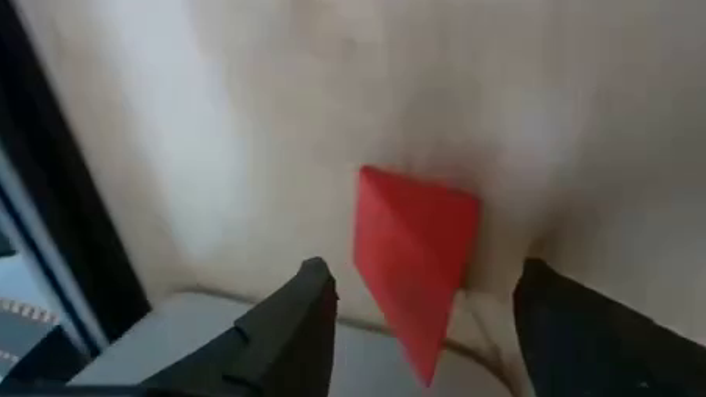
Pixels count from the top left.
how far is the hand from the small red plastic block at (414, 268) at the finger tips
about 0.006 metres
